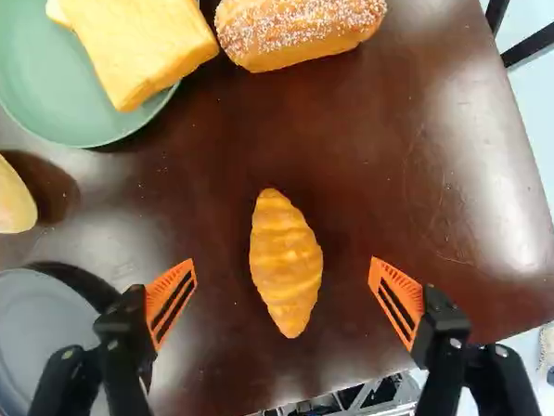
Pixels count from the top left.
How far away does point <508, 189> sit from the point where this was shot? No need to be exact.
around 8 inches
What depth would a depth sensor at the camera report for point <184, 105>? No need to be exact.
around 9 inches
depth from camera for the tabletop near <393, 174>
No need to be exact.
around 8 inches
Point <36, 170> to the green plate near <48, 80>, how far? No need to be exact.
around 4 inches
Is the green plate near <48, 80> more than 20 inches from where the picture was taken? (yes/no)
no
